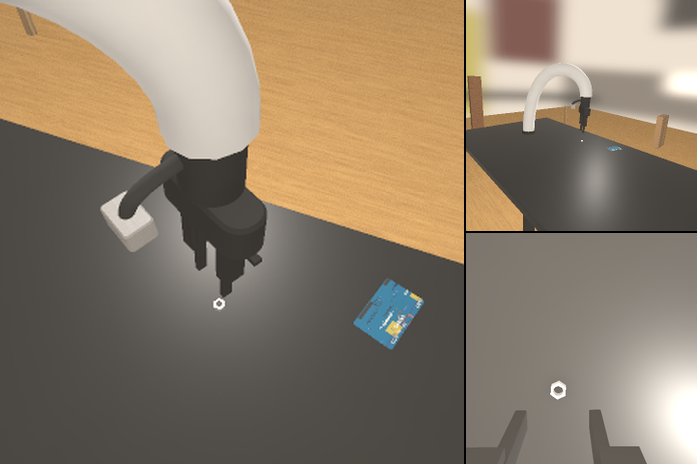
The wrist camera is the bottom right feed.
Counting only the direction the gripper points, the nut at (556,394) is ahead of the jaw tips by 6.3 centimetres.
